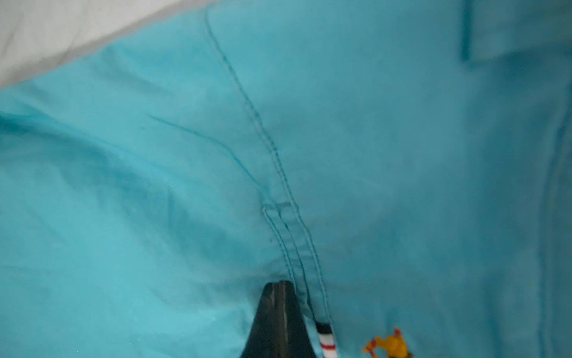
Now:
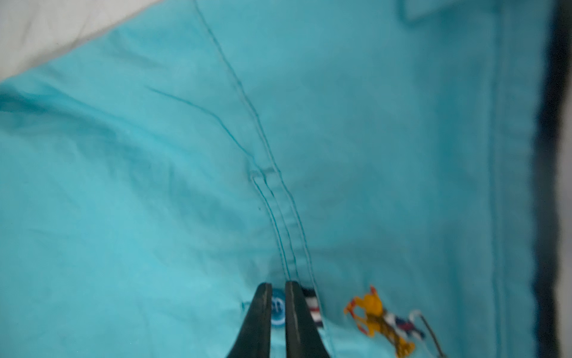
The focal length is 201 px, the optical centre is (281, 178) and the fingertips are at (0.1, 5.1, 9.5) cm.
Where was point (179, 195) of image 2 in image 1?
[179, 227]
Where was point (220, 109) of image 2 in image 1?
[232, 141]
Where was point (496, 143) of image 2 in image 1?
[552, 193]
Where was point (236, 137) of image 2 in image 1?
[249, 169]
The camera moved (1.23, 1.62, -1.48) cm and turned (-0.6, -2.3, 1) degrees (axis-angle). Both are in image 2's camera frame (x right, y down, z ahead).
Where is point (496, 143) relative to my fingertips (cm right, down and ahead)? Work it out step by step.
Match in image 1: (552, 193)
Lens distortion: small
Without the rotation = (552, 193) rotated by (0.6, 2.3, -1) degrees = (576, 187)
Shift in x = 576 - 496 = 80 px
Pixels from centre = 576 - 281 = 295 px
Depth = (focal length · move right - pixels from centre · move ahead) / shift = (201 · 1.23 - 295 · (-1.48)) / 80 = (247.23 - (-436.6)) / 80 = 683.83 / 80 = 8.5 cm
Right of the camera = (x - centre x) · depth / focal length = (496 - 281) · 8.5 / 201 = 9.1 cm
Down from the camera = (y - centre y) · depth / focal length = (143 - 178) · 8.5 / 201 = -1.5 cm
From the fingertips = (right, down, depth) - fingertips = (9.1, -1.5, 8.5) - (0.1, 5.1, 9.5) = (9.0, -6.6, -1.0) cm
Between the fingers? no
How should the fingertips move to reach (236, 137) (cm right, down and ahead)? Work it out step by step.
Match in image 1: (249, 169)
Lens distortion: small
Without the rotation = (249, 169) rotated by (0.6, 2.3, -1) degrees = (257, 167)
Shift in y = 167 - 137 = 30 px
Pixels from centre = 167 - 178 = -11 px
Depth = (focal length · move down - pixels from centre · move ahead) / shift = (201 · 1.62 - (-11) · (-1.48)) / 30 = (325.62 - 16.28) / 30 = 309.34 / 30 = 10.3 cm
Right of the camera = (x - centre x) · depth / focal length = (236 - 281) · 10.3 / 201 = -2.3 cm
Down from the camera = (y - centre y) · depth / focal length = (137 - 178) · 10.3 / 201 = -2.1 cm
From the fingertips = (right, down, depth) - fingertips = (-2.3, -2.1, 10.3) - (0.1, 5.1, 9.5) = (-2.4, -7.2, 0.8) cm
Between the fingers? no
